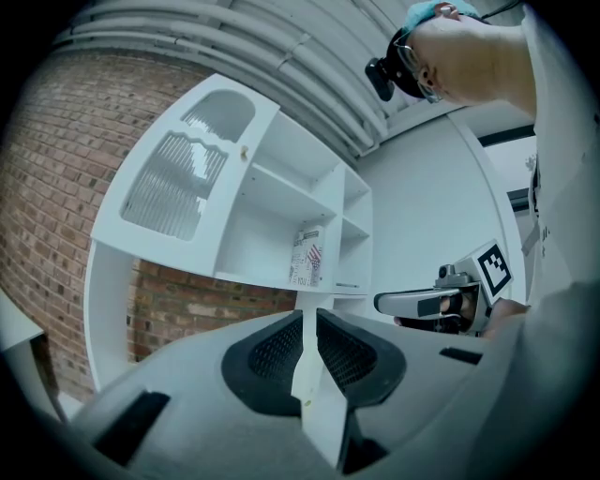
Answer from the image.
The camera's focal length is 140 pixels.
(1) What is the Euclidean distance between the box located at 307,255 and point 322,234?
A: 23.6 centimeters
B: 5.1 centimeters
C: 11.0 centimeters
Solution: C: 11.0 centimeters
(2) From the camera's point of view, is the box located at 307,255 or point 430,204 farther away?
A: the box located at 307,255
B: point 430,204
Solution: B: point 430,204
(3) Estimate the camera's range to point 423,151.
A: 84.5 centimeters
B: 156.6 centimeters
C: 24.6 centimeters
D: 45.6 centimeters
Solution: A: 84.5 centimeters
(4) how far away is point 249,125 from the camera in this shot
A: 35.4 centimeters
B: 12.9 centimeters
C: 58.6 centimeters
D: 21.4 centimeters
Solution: A: 35.4 centimeters
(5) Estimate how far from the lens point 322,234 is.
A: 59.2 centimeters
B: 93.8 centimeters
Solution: A: 59.2 centimeters
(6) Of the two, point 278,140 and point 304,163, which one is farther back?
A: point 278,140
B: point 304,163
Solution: B: point 304,163
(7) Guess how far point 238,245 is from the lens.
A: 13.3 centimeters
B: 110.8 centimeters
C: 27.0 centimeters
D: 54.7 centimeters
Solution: D: 54.7 centimeters
